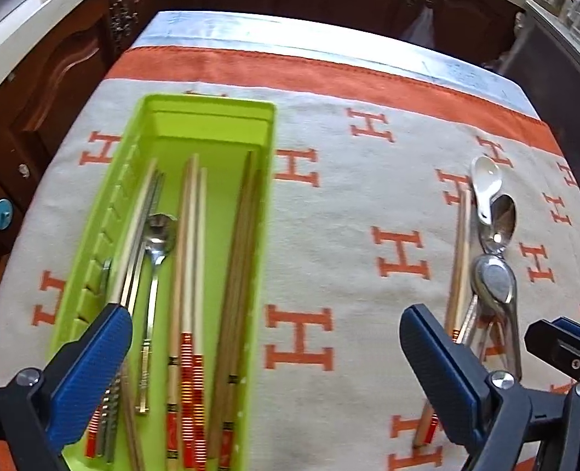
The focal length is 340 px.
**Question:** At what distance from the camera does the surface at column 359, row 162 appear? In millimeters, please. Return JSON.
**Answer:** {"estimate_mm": 311}

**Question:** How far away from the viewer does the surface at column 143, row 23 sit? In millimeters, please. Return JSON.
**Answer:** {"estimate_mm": 589}

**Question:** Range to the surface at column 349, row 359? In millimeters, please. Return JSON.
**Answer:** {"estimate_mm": 223}

